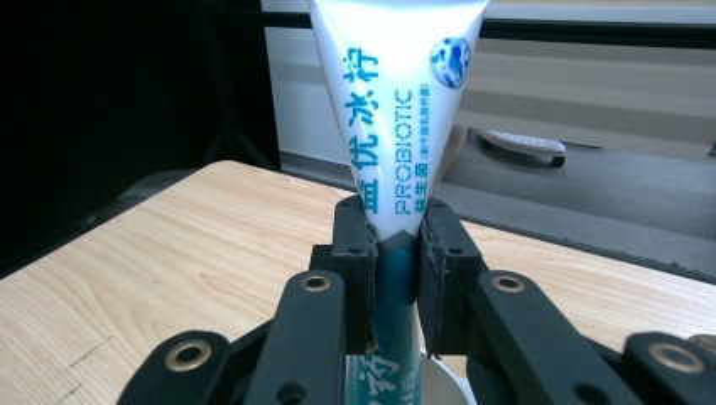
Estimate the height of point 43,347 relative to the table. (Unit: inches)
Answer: It's 0.0 inches up.
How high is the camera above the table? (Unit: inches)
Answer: It's 9.1 inches up.
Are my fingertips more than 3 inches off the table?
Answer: Yes
